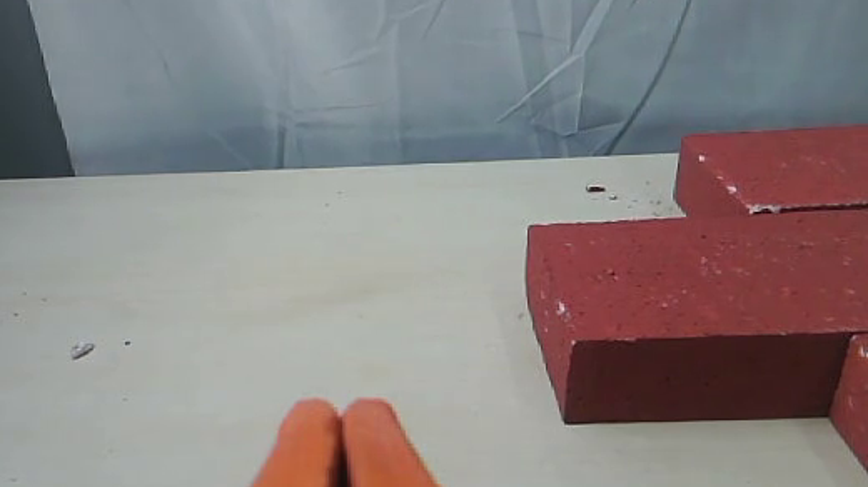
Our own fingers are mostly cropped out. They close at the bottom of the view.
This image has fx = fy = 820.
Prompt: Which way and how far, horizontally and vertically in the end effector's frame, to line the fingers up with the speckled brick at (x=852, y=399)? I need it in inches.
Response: Right by 9.2 inches; down by 4.9 inches

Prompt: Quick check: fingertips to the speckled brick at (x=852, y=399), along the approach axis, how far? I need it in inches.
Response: 8.9 inches

